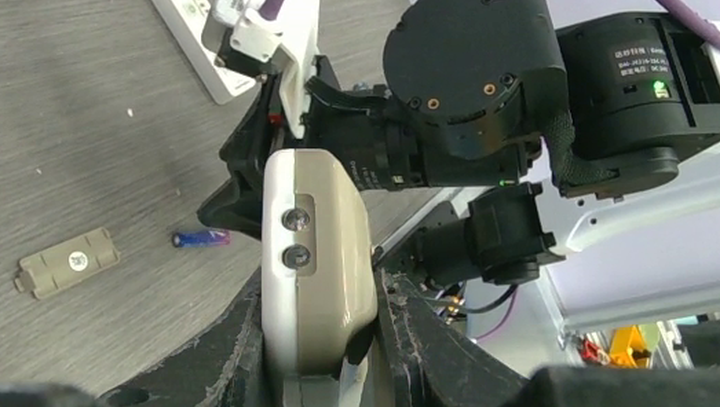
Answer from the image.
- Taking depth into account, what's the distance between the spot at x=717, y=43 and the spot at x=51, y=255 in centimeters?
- 36.3 cm.
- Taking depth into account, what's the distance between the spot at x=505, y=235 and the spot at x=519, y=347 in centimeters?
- 27.2 cm.
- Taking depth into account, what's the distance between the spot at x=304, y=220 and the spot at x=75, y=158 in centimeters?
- 29.7 cm.
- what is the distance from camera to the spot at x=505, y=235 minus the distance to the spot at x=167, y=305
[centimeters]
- 16.0 cm.
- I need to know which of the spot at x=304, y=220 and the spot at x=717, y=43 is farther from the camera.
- The spot at x=717, y=43.
